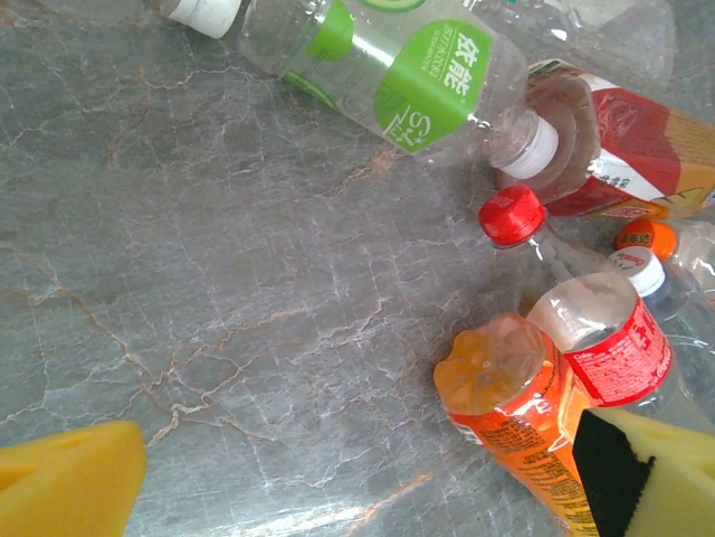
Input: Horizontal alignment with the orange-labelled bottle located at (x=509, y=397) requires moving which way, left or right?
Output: Right.
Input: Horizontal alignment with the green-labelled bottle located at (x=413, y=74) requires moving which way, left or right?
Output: Right.
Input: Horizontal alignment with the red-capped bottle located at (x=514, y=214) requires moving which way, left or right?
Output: Right.
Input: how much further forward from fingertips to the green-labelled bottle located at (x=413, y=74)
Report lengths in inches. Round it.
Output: 5 in.
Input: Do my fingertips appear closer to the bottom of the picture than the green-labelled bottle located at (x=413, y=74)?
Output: Yes.
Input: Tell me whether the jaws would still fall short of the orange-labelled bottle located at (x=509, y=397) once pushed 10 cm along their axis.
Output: No.
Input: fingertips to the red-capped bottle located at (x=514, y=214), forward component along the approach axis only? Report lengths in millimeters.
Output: 134 mm.
